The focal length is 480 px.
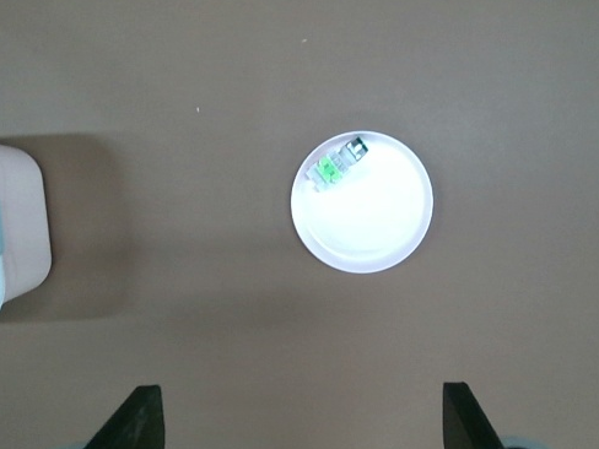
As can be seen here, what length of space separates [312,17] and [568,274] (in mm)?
482

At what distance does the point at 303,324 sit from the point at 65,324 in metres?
0.337

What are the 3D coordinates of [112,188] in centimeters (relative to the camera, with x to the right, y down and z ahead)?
(-25.4, -5.0, 66.6)

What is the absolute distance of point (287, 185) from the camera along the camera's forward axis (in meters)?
0.640

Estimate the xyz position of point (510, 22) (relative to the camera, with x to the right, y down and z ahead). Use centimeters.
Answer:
(27.2, -26.1, 58.9)

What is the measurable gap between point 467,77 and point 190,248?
1.421 ft

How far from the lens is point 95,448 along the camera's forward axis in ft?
0.391

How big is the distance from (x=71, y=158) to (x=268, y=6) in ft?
1.101

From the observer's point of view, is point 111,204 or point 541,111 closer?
point 541,111

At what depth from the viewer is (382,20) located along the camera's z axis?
606 mm

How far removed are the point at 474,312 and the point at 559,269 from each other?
0.127 m

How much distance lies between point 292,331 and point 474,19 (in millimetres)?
480

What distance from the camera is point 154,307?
67.6 cm

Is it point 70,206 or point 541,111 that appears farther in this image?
point 70,206

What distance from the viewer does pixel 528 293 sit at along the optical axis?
61.9 cm

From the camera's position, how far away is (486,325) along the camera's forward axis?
2.065ft

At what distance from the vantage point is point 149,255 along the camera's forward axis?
2.198 ft

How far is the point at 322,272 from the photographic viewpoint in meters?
0.646

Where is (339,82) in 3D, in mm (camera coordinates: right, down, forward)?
(53, -186, 620)

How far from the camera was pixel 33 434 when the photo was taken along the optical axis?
71.4 centimetres

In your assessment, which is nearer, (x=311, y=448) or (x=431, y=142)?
(x=431, y=142)
